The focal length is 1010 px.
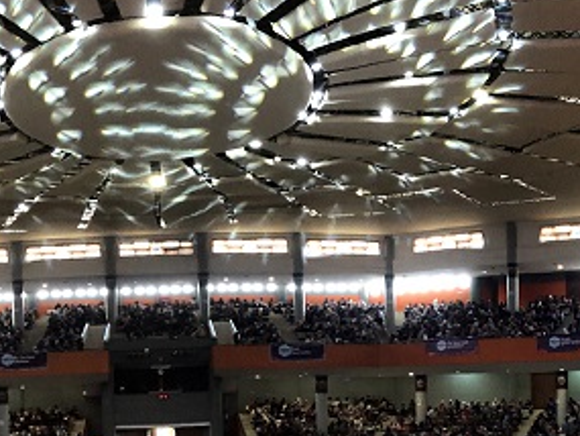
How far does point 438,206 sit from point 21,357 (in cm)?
1607

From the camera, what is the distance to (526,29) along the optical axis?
17851 mm

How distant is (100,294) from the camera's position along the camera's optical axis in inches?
1703

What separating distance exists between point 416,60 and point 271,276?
2401cm

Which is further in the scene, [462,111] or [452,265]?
[452,265]

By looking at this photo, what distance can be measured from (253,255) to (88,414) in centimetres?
964

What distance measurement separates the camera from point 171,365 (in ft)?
125

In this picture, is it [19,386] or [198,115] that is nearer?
[198,115]

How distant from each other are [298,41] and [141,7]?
3190 millimetres

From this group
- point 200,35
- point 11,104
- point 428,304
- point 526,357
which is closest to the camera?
point 200,35

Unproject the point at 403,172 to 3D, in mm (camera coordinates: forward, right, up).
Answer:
(29461, 3146, 1257)

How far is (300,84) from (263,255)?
74.0 feet

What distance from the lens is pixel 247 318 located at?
133 feet

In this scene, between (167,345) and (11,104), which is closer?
(11,104)

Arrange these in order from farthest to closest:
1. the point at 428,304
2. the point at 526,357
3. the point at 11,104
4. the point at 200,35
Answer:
the point at 428,304
the point at 526,357
the point at 11,104
the point at 200,35

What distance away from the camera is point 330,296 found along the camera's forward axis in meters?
46.9

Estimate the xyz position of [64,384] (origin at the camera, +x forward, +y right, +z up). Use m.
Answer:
(38.61, -8.90, -6.54)

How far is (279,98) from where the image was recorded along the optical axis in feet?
68.5

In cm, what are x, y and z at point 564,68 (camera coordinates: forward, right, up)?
(2000, 504, 275)

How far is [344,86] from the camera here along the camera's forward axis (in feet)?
67.9

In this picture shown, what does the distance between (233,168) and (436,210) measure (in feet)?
39.2

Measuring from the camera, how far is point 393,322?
43.6 metres

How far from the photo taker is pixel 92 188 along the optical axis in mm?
30149
